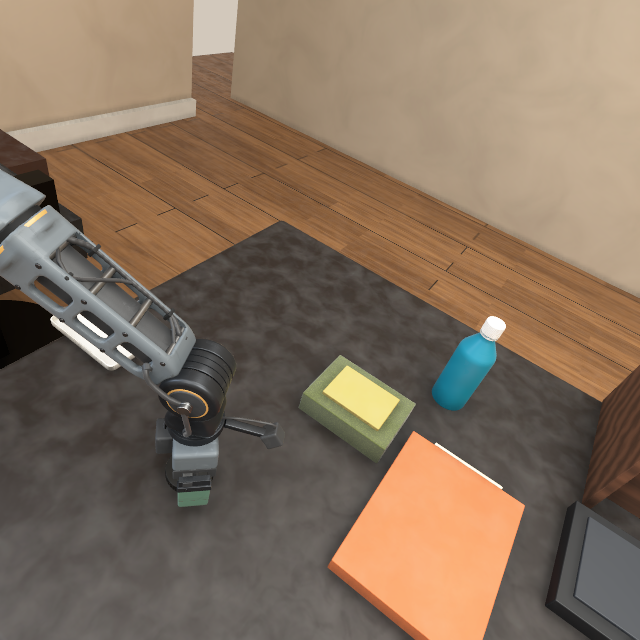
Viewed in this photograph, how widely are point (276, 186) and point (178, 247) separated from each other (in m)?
0.955

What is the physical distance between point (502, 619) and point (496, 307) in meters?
2.101

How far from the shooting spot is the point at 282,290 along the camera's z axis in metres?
1.000

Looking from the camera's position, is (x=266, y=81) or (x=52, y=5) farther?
(x=266, y=81)

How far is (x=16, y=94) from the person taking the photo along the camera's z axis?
245.6cm

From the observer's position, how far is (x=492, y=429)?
841 mm

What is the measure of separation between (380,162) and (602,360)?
6.772 ft

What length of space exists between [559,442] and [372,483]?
39.5 centimetres

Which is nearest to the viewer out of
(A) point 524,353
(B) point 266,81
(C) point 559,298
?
(A) point 524,353

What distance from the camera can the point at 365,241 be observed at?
272.4cm

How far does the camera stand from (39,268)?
39.9cm

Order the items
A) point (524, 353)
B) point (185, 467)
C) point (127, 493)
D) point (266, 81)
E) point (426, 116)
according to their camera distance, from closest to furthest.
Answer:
point (185, 467) → point (127, 493) → point (524, 353) → point (426, 116) → point (266, 81)

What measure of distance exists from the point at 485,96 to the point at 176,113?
2.159 metres

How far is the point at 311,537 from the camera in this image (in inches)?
24.76

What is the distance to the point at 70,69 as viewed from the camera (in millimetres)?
2620

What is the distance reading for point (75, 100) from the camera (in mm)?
2738

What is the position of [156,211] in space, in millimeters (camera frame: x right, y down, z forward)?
(-891, -591, 2483)

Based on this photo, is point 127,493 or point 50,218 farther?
point 127,493

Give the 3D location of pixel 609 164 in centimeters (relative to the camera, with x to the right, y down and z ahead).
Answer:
(171.0, -91.8, 269.0)

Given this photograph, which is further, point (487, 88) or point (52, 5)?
point (487, 88)

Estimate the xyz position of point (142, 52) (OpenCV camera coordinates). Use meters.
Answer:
(-1.143, -1.723, 2.934)

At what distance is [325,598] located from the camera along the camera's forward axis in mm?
578

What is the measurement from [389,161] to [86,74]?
2.066 metres
